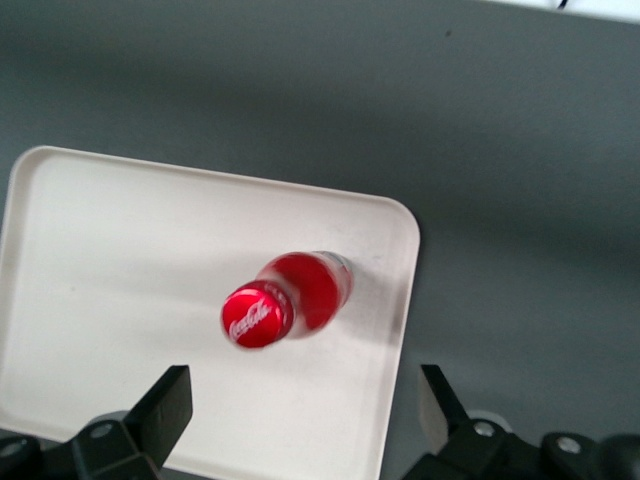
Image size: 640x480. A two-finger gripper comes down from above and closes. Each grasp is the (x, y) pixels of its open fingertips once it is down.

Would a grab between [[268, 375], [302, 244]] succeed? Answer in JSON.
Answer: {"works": true}

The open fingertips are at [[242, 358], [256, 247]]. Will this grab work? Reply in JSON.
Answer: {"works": true}

